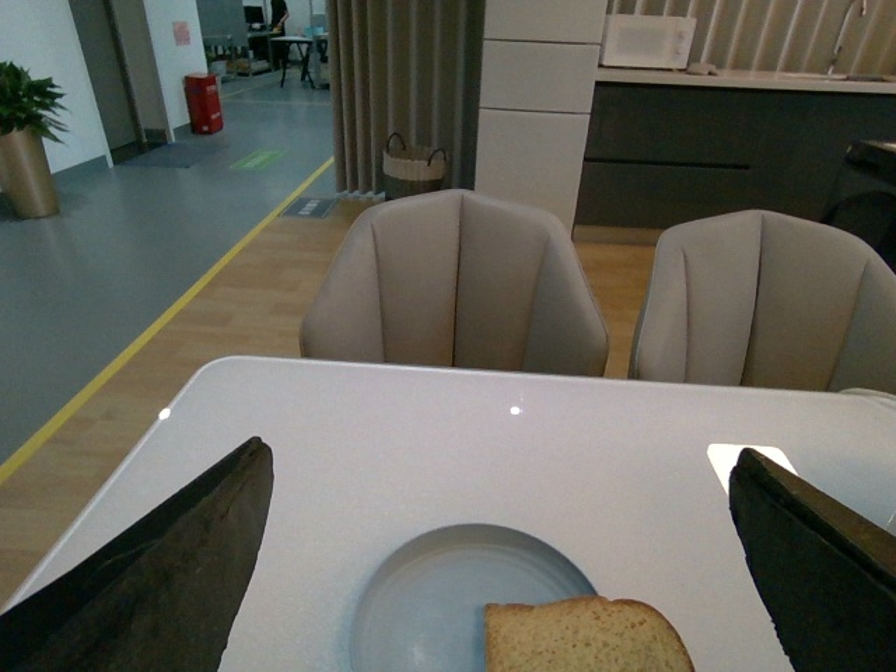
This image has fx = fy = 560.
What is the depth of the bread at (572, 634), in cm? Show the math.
True span ≈ 13.5 cm
Opposite edges: (485, 634), (676, 634)
Apparent span = 676 − 485 = 191 px
Depth = focal length × true span ÷ apparent span = 560 × 13.5 ÷ 191 = 39.6 cm
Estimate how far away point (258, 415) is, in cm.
68.8
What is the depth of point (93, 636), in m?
0.058
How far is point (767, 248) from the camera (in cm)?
88.7
